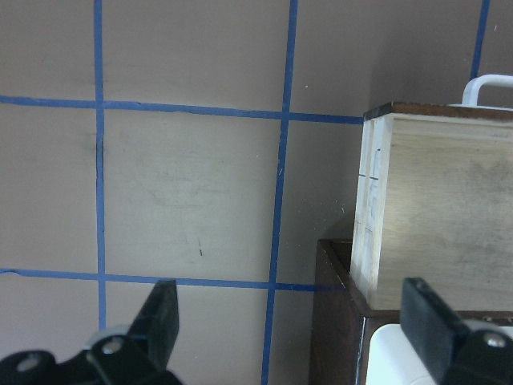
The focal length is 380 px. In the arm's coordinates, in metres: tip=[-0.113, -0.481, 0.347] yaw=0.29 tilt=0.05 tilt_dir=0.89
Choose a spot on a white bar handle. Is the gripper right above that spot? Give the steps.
White bar handle: pixel (501, 80)
Where the gripper would land: (267, 174)
Gap right in the image ≈ 0.209 m
Gap up in the image ≈ 0.103 m
Image right, in the arm's axes = (cos(yaw), sin(yaw)) = (cos(0.29), sin(0.29)) = (0.958, 0.286)
Image up, in the arm's axes = (-sin(yaw), cos(yaw)) = (-0.286, 0.958)
Move = gap right × image right + gap up × image up = 0.209 × (0.958, 0.286) + 0.103 × (-0.286, 0.958) = (0.171, 0.158) m
Goal = tip + move = (-0.113, -0.481) + (0.171, 0.158) = (0.058, -0.323) m
Length of the move = √(0.171² + 0.158²) = 0.233 m
Lined up (within 0.02 m)? 0.233 ≥ 0.02, so no
